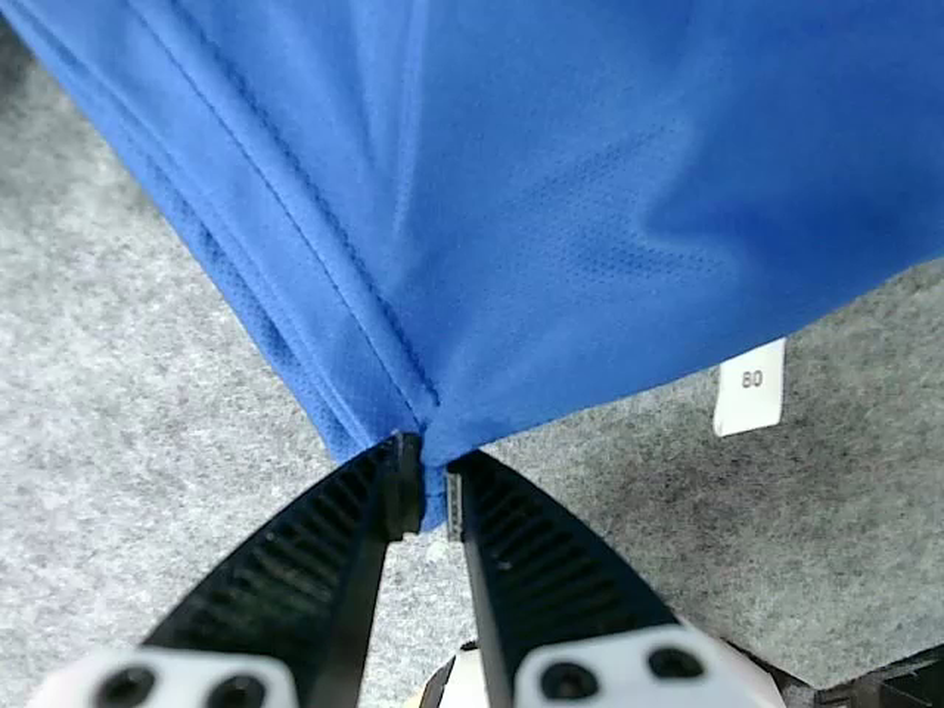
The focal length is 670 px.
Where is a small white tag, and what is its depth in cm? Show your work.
Pixel: (752, 376)
Edge pixels: (719, 386), (781, 388)
Size in the image = √((781 − 719)² + (388 − 386)²) = 62 px
Physical size ≈ 1.4 cm
Distance = focal length × physical size / size in the image = 670 × 1.4 / 62 = 15.1 cm
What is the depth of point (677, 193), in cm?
12.6
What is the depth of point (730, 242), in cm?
12.8
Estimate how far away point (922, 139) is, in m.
0.124
